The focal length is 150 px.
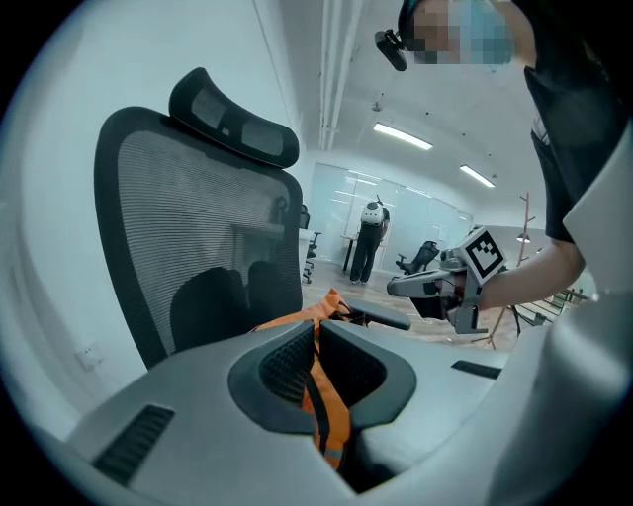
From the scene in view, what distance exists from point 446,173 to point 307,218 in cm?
437.2

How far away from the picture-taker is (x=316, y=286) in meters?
2.27

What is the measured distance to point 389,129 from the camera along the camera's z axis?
2.16m

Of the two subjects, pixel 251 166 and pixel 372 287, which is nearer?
pixel 251 166

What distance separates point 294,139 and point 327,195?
10.782ft

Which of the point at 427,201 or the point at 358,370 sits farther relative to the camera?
the point at 427,201

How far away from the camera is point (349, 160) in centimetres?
332.0

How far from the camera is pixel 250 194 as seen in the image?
1.125 ft

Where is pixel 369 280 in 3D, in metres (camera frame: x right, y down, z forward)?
(1.106, 0.615, 3.067)

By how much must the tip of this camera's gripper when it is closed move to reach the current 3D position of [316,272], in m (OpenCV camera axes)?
(-0.039, 0.354, 2.785)

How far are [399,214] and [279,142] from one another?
395.2 cm

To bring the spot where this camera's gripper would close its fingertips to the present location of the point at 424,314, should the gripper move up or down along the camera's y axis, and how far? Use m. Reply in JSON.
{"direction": "down", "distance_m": 0.060}

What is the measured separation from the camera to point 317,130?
2.97 m

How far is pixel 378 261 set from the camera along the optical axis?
3.79m

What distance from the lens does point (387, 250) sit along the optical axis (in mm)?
3725

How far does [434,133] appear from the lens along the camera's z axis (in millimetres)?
2384

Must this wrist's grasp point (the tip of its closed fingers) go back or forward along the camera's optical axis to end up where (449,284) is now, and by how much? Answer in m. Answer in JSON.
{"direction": "forward", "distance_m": 0.070}

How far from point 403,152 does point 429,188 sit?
4.081 feet

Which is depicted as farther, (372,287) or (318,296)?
(372,287)

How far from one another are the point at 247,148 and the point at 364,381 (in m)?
0.46

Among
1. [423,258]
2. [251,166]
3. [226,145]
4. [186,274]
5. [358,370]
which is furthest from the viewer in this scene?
[423,258]

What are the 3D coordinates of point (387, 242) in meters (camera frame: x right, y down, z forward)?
(1.817, -0.232, 3.692)

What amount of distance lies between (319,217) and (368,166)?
180.4 cm

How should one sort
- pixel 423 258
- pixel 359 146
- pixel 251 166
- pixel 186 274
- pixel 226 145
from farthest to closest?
pixel 359 146
pixel 423 258
pixel 251 166
pixel 226 145
pixel 186 274

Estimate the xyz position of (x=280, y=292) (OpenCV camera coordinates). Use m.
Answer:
(-0.107, 0.117, 0.416)

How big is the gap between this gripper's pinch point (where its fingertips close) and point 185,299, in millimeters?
254

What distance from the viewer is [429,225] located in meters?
3.62
